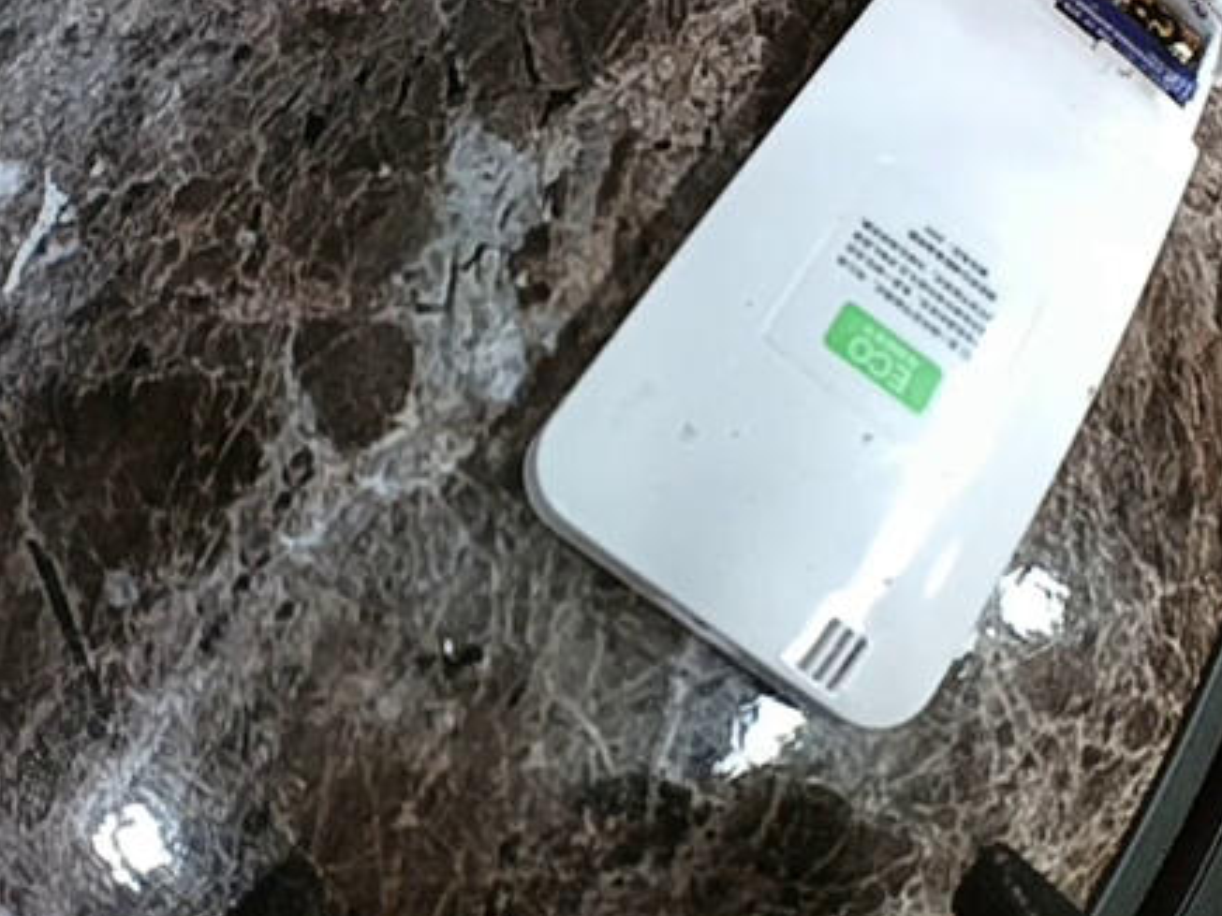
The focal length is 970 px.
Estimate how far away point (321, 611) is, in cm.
11.2
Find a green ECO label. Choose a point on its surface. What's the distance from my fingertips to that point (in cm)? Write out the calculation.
Where the fingertips would meet: pixel (648, 911), depth ≈ 9.2 cm
Green ECO label: pixel (858, 338), depth ≈ 11.0 cm
Ahead = object depth - fingertip depth = 11.0 - 9.2 = 1.8 cm
Right of the fingertips ≈ 2.5 cm
Down from the fingertips ≈ -6.1 cm
Distance = sqrt(ahead^2 + right^2 + down^2) = sqrt(1.8^2 + 2.5^2 + (-6.1)^2) = 6.8 cm
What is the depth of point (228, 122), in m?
0.12
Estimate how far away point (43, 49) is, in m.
0.12
